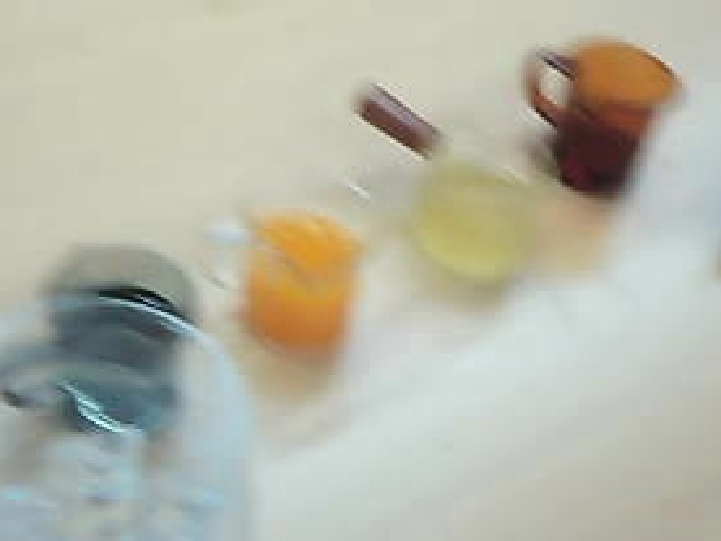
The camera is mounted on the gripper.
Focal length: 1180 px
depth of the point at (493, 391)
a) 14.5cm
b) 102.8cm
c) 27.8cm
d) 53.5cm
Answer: d
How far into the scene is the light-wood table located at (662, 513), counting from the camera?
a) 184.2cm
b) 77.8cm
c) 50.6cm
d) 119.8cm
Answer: c
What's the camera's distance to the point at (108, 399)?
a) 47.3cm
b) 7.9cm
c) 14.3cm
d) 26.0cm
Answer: a
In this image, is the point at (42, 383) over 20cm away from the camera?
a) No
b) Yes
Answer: b
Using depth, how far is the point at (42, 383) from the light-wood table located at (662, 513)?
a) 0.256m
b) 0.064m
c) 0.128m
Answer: a
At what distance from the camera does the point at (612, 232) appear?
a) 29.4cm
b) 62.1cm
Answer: b
